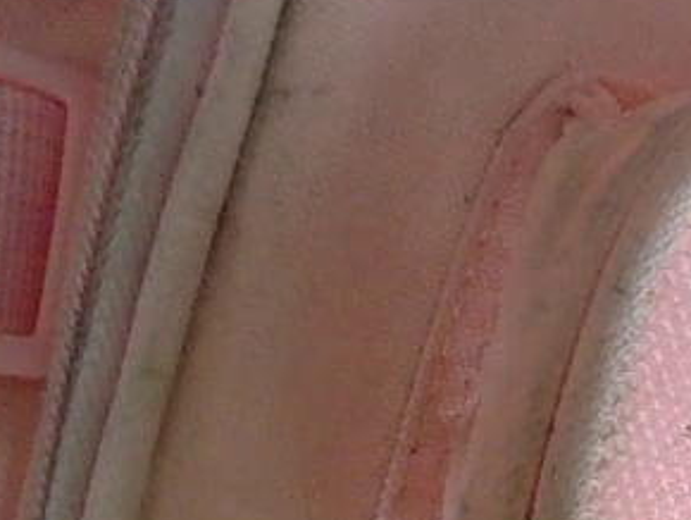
What's the depth to the spot at pixel x=344, y=375?
[a] 4in
[b] 9in
a

Please tell me the depth of the spot at pixel x=282, y=101 as seen from the camera.
[a] 4in
[b] 8in
a

How far is the spot at pixel x=422, y=56 from where the picture was taken?
[a] 8in
[b] 2in
[c] 5in
[d] 3in
c

Give the depth of the spot at pixel x=668, y=118 relative to the camera.
[a] 2in
[b] 3in
[c] 4in
[d] 1in
c

I'd like to know the distance between the spot at pixel x=668, y=118 and the spot at pixel x=344, y=375.
[a] 4in
[b] 2in
b

Report the point-to-point distance between the spot at pixel x=353, y=432 and the spot at pixel x=646, y=201.
[a] 2in
[b] 6in
[c] 1in
[d] 3in
a

depth from camera for the spot at pixel x=646, y=201
[a] 4in
[b] 6in
[c] 2in
a

